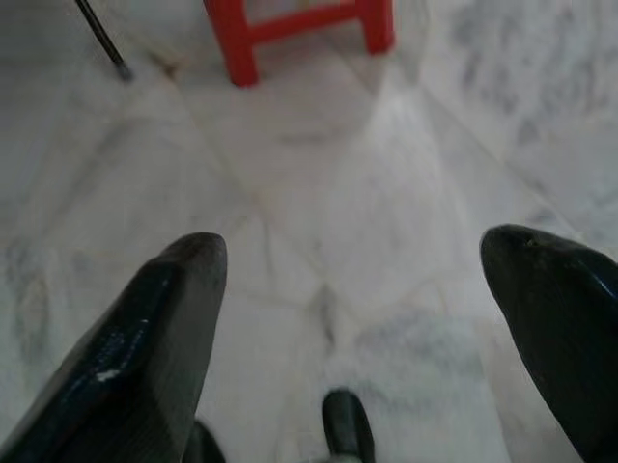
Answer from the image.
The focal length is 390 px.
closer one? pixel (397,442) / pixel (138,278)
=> pixel (138,278)
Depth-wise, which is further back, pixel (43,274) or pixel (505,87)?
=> pixel (43,274)
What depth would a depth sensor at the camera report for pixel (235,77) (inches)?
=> 32.0in
